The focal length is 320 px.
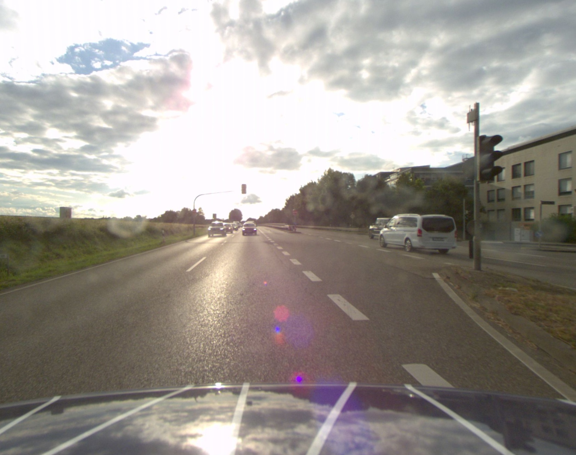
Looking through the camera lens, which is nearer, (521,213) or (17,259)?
(17,259)

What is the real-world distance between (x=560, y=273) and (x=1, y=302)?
52.7ft

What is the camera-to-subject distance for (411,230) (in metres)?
16.4

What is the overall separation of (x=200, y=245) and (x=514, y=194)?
176 feet

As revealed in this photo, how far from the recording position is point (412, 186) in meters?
60.6

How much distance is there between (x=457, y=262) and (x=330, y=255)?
198 inches

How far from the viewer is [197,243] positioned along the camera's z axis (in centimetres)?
2402

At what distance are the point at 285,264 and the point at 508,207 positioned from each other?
186 ft

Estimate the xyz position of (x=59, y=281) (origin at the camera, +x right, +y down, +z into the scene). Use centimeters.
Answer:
(-682, 161, 854)

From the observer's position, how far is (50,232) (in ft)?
51.6

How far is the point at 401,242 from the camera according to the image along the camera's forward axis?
17.2 meters

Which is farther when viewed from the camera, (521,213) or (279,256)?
(521,213)

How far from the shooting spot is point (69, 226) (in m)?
17.4

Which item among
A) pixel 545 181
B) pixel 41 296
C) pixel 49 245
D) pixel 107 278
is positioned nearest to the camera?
pixel 41 296

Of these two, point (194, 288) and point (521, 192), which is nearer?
point (194, 288)

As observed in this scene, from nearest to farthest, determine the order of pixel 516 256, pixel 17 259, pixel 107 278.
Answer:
pixel 107 278 → pixel 17 259 → pixel 516 256

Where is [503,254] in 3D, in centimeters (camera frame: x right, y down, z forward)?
(1150, 147, 1893)

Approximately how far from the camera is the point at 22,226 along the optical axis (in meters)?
13.6

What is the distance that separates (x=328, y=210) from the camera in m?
67.0

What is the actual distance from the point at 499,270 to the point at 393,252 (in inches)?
252

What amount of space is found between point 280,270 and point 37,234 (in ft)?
42.8

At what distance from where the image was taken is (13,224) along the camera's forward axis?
13501mm

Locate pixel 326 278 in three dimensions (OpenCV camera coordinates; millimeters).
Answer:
(989, 1446, 9101)
